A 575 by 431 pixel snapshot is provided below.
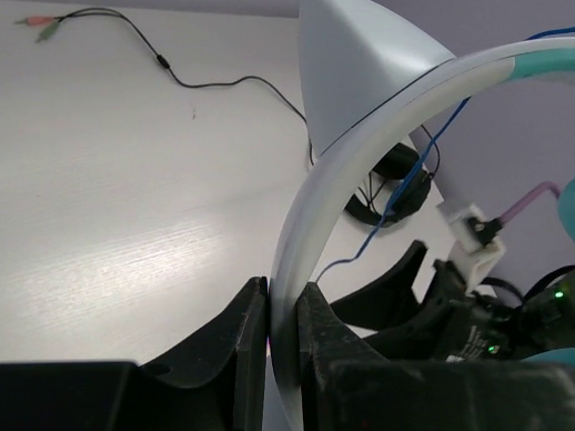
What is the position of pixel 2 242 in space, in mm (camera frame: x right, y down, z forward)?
(-286, 28, 440)

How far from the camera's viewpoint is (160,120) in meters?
0.601

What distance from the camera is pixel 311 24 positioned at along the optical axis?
0.434ft

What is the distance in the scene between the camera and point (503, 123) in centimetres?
76.3

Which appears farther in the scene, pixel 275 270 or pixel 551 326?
pixel 551 326

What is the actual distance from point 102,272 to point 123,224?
6.3 centimetres

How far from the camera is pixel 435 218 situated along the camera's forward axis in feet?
2.710

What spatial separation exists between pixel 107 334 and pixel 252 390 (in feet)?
1.335

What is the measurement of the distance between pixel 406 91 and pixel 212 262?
46.0 centimetres

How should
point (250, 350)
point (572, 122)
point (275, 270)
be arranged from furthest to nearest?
point (572, 122) > point (275, 270) > point (250, 350)

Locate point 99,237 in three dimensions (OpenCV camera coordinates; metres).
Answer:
(-0.211, 0.025, 0.491)

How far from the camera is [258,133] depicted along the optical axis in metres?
0.683

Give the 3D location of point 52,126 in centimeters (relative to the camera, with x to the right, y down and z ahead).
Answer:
(-27.5, -10.4, 52.0)

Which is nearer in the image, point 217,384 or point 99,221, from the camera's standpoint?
point 217,384

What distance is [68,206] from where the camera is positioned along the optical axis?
0.488 metres

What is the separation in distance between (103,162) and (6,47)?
0.176 m

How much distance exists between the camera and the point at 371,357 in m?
0.080

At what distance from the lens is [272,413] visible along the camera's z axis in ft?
0.504

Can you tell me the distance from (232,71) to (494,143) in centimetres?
47.9

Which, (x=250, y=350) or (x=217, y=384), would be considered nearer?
(x=217, y=384)

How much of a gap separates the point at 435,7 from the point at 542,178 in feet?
1.198

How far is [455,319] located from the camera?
1.065ft

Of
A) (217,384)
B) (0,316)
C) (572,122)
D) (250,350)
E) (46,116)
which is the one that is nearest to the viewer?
(217,384)
